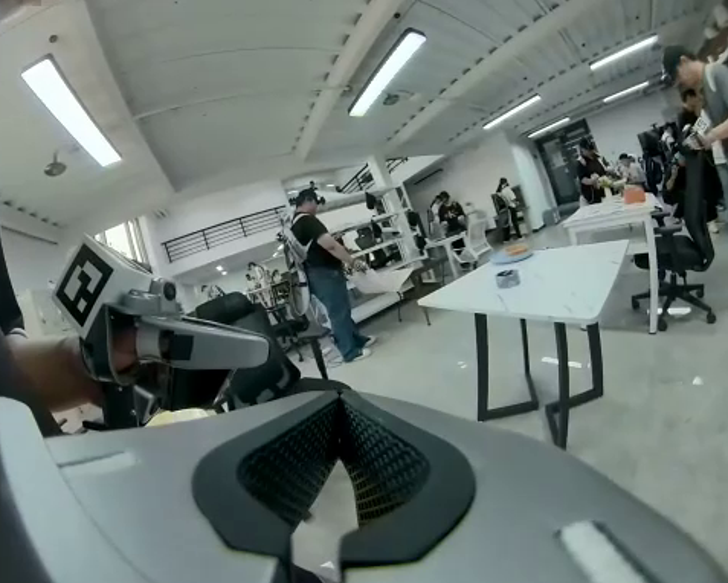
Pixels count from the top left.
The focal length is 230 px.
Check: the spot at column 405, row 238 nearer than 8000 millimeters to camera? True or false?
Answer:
True
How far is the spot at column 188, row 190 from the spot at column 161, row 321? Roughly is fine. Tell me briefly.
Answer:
I get 3642 millimeters.
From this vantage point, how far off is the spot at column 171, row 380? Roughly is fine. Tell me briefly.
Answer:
Roughly 166 millimeters.
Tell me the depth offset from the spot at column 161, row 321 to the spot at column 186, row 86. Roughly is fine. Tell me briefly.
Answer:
Roughly 1052 millimeters farther from the camera.
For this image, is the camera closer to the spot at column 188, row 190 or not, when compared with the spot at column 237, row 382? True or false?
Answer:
False
